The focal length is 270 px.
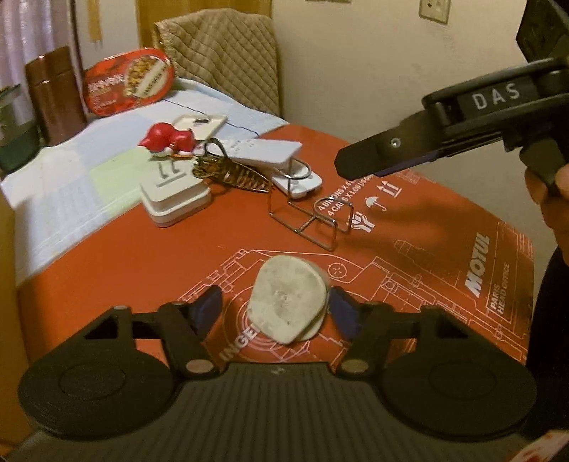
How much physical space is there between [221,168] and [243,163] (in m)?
0.026

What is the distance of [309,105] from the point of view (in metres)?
0.891

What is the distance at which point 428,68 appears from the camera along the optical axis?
56.2 cm

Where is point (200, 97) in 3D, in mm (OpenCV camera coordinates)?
(-158, -263, 484)

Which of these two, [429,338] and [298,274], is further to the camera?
[298,274]

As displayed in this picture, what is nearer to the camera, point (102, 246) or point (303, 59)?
point (102, 246)

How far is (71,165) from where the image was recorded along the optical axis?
0.319 meters

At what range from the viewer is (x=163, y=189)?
229 millimetres

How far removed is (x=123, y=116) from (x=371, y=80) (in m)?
0.694

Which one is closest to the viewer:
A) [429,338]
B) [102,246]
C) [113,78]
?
[429,338]

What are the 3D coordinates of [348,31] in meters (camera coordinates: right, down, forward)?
(0.217, -0.600, 0.636)

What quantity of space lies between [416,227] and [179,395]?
0.249 meters

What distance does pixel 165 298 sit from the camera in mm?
180

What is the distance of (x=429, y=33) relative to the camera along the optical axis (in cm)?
49.3

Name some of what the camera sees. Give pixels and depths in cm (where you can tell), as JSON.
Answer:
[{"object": "brown cylindrical canister", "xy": [55, 91]}, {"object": "white remote control", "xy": [263, 151], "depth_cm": 25.9}, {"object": "white plug adapter", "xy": [174, 194], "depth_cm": 22.6}, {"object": "bent chrome wire stand", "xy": [309, 213]}, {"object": "red printed mat", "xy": [445, 256], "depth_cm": 21.0}, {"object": "red oval food package", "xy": [130, 82], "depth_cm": 43.6}]

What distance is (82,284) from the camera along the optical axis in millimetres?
180

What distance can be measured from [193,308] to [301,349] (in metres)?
0.083

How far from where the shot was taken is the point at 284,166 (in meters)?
0.246
